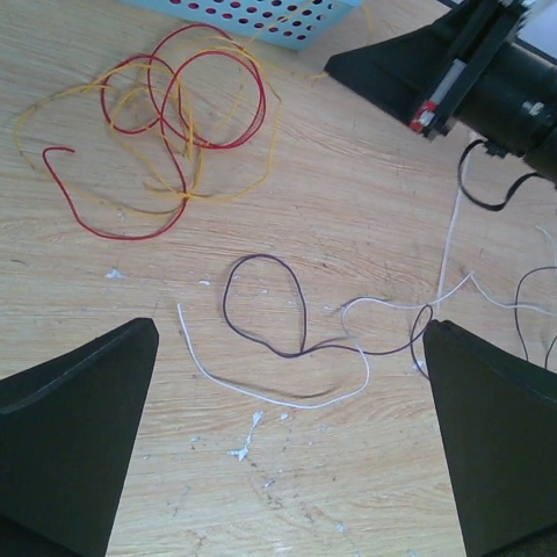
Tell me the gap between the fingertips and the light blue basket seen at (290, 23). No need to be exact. About 340 mm
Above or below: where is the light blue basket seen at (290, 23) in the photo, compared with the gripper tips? Above
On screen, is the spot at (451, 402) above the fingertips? No
